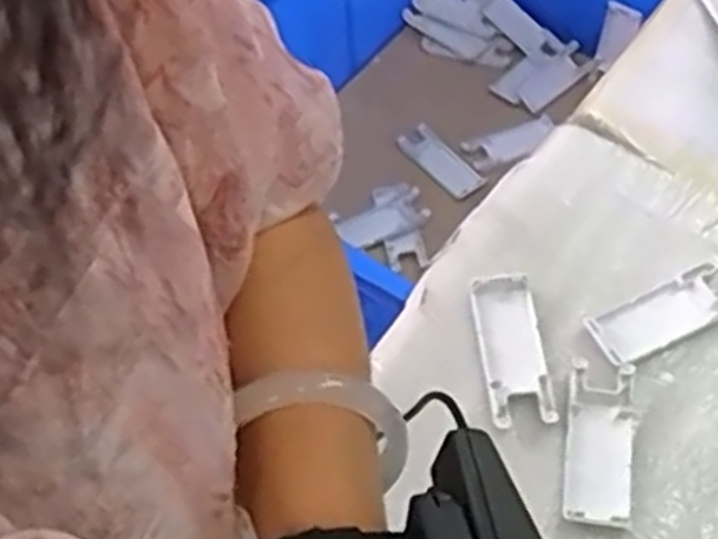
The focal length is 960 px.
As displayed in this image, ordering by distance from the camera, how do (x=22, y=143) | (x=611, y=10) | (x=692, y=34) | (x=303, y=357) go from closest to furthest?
(x=22, y=143)
(x=303, y=357)
(x=692, y=34)
(x=611, y=10)

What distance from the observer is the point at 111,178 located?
245 millimetres

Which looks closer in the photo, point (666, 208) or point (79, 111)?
point (79, 111)

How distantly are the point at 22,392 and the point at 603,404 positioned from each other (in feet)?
1.37

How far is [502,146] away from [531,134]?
0.116 feet

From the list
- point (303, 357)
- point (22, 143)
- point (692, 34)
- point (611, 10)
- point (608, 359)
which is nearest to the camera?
point (22, 143)

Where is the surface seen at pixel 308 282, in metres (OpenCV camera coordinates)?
(-0.019, 0.005, 0.367)

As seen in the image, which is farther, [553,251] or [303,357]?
[553,251]

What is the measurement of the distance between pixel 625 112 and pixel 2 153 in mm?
567

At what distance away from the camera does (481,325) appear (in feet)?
2.02

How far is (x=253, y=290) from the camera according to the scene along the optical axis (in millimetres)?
355

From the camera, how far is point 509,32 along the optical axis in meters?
1.12

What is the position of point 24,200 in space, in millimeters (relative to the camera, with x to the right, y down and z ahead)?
(-78, -16, 229)

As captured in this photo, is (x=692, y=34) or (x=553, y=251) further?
(x=692, y=34)

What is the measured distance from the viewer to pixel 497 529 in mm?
293

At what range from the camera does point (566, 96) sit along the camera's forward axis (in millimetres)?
1077

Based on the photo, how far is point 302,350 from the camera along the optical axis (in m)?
0.35

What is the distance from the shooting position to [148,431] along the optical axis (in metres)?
0.27

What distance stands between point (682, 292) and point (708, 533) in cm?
16.0

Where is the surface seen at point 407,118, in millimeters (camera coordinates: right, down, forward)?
(55, -166, 1071)

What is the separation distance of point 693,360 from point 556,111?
20.67 inches

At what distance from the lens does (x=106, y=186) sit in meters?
0.24

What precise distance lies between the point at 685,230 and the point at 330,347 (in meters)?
0.38
